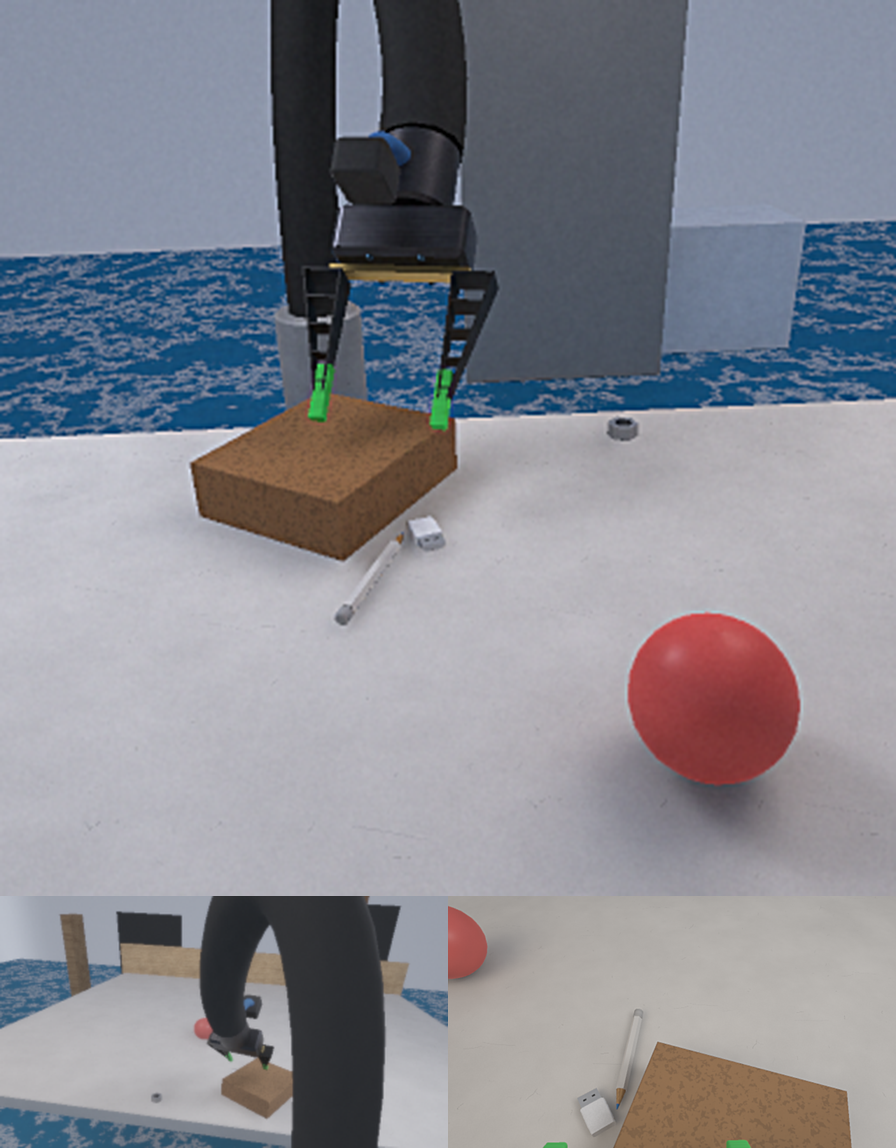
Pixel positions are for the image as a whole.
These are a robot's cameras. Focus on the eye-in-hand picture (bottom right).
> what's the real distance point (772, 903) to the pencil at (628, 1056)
0.284 metres
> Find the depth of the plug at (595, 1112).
0.183 metres
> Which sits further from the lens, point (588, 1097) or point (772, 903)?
point (772, 903)
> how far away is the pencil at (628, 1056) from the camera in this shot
0.210 metres
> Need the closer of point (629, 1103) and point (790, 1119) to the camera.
point (790, 1119)
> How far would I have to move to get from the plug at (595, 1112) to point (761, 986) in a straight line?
0.182 metres
